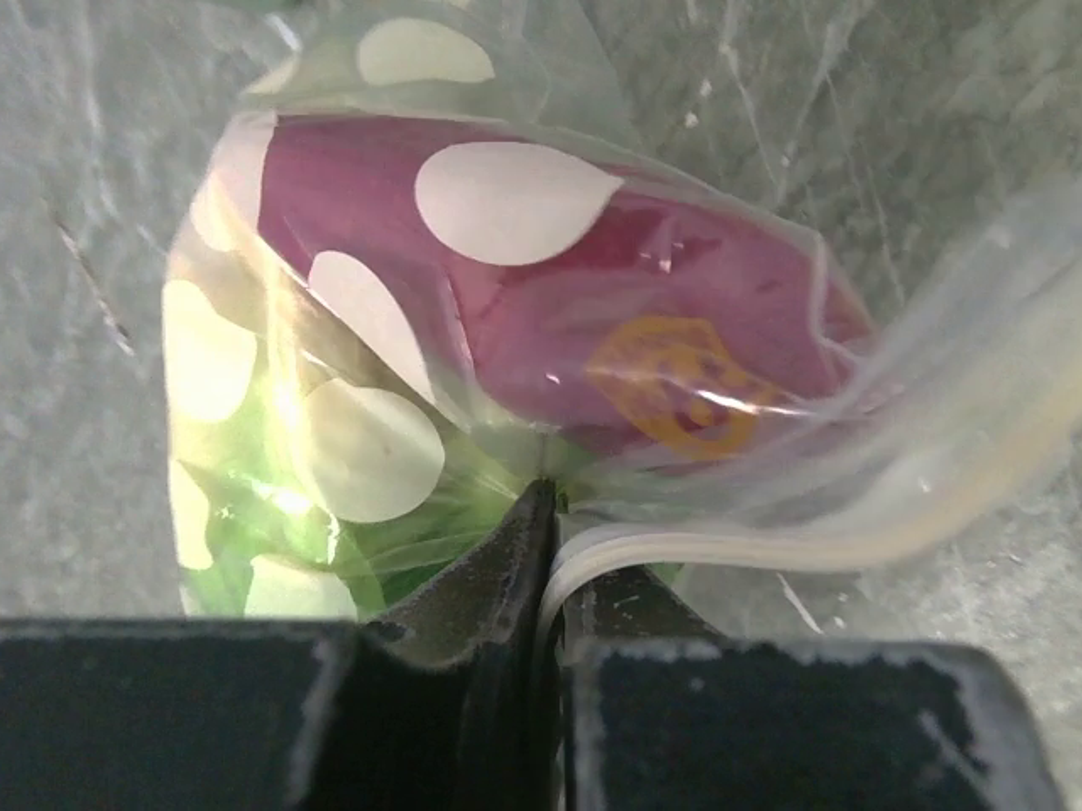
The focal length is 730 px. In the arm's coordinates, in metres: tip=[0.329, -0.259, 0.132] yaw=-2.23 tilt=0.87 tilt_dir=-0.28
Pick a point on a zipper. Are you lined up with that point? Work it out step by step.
Zipper: pixel (935, 519)
Where the gripper would land if lowered vertically: (713, 430)
Gap right in the image ≈ 0.072 m
Gap up in the image ≈ -0.023 m
Image right, in the arm's axes = (cos(yaw), sin(yaw)) = (cos(-2.23), sin(-2.23)) = (-0.612, -0.790)
Image up, in the arm's axes = (-sin(yaw), cos(yaw)) = (0.790, -0.612)
Move = gap right × image right + gap up × image up = 0.072 × (-0.612, -0.790) + (-0.023) × (0.790, -0.612) = (-0.062, -0.043) m
New position = tip + move = (0.329, -0.259) + (-0.062, -0.043) = (0.267, -0.302) m
Distance to move = √((-0.062)² + (-0.043)²) = 0.075 m
Lined up (within 0.02 m)? 0.075 ≥ 0.02, so no
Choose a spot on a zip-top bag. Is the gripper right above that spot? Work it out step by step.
Zip-top bag: pixel (387, 338)
Where the gripper would land if lowered vertically: (713, 430)
Gap right in the image ≈ -0.026 m
Gap up in the image ≈ 0.032 m
Image right, in the arm's axes = (cos(yaw), sin(yaw)) = (cos(-2.23), sin(-2.23)) = (-0.612, -0.790)
Image up, in the arm's axes = (-sin(yaw), cos(yaw)) = (0.790, -0.612)
Move = gap right × image right + gap up × image up = -0.026 × (-0.612, -0.790) + 0.032 × (0.790, -0.612) = (0.041, 0.001) m
New position = tip + move = (0.329, -0.259) + (0.041, 0.001) = (0.370, -0.258) m
Distance to move = √(0.041² + 0.001²) = 0.041 m
Lined up (within 0.02 m)? 0.041 ≥ 0.02, so no
